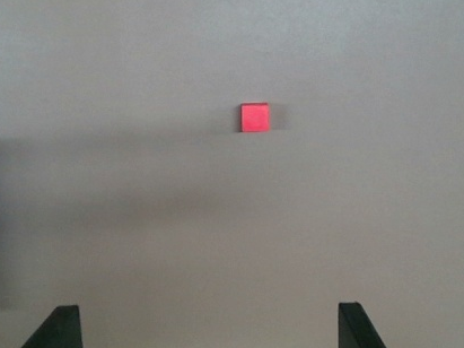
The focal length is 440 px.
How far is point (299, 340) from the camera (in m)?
0.678
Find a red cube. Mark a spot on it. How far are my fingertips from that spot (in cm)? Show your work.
Where the fingertips would meet: at (210, 312), depth ≈ 16.4 cm
Red cube: at (255, 112), depth ≈ 57.2 cm
Forward = object depth − fingertip depth = 57.2 − 16.4 = 40.8 cm
Right of the fingertips ≈ 3.2 cm
Down from the fingertips ≈ -11.3 cm
Distance = √(forward² + right² + down²) = √(40.8² + 3.2² + (-11.3)²) = 42.5 cm
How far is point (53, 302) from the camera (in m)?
0.663
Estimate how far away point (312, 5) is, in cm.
57.6
